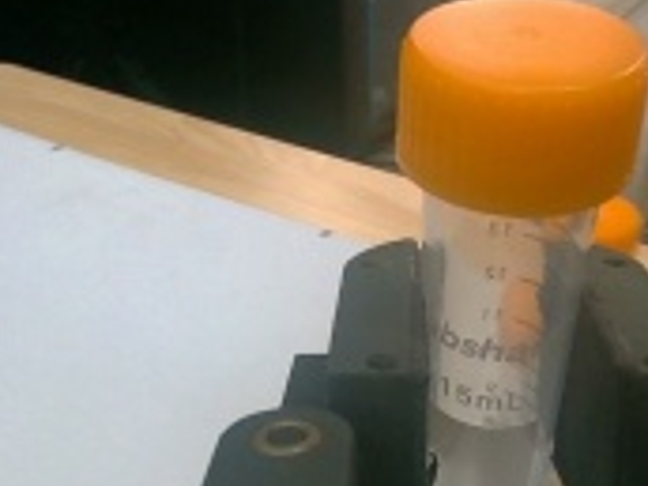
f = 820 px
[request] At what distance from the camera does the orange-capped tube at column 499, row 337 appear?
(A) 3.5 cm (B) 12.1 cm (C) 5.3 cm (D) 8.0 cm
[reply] D
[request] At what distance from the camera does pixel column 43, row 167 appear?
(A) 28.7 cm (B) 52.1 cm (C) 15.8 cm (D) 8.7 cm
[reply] B
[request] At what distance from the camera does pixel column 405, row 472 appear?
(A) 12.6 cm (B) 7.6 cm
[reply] B
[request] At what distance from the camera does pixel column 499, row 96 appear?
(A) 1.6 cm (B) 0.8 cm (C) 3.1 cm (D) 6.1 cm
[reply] D
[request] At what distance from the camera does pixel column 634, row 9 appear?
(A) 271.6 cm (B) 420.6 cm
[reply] A
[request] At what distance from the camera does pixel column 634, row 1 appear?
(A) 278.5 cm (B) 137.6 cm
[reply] A
